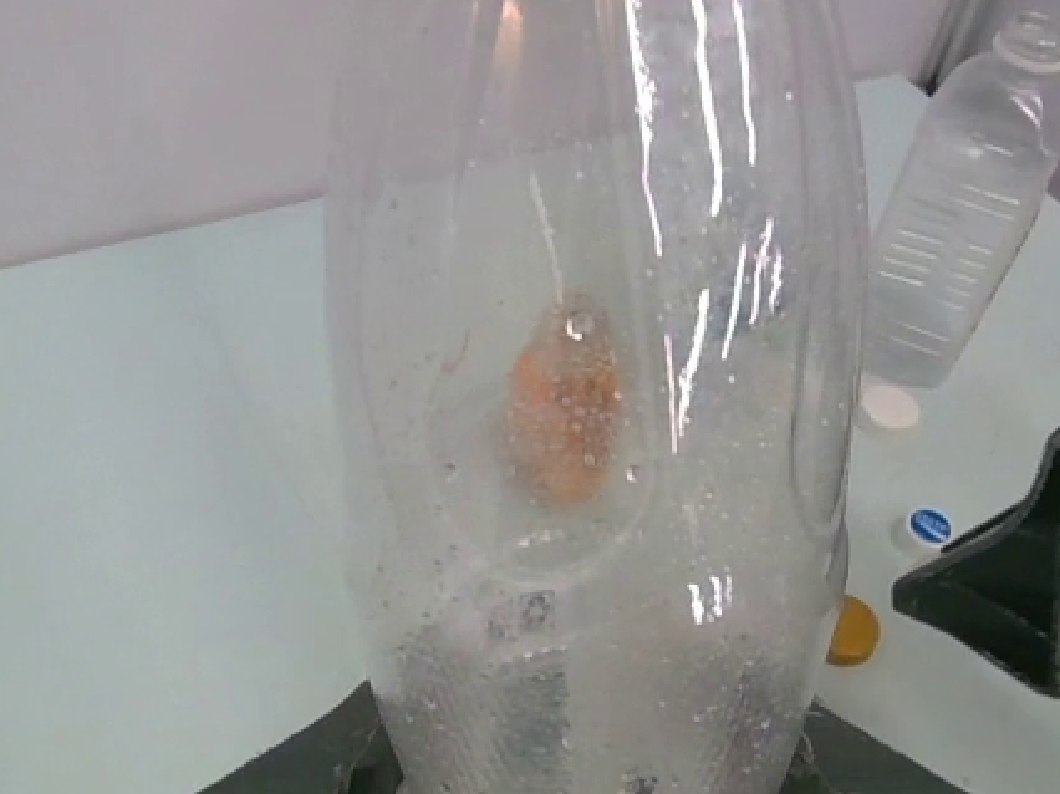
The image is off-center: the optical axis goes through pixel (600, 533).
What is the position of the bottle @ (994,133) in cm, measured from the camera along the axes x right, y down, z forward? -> 21.7, -22.1, 53.3
